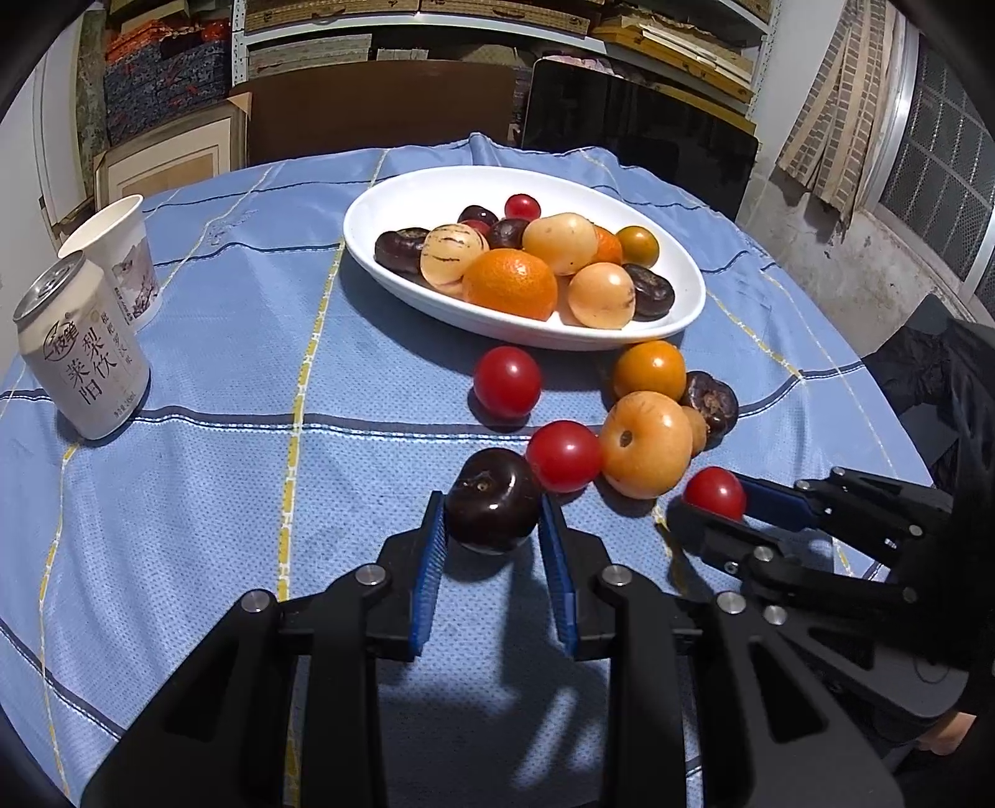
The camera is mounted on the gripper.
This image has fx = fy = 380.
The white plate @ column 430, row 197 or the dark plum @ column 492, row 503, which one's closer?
the dark plum
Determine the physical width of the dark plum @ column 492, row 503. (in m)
about 0.03 m
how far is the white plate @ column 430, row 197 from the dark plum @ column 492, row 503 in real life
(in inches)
about 11 in
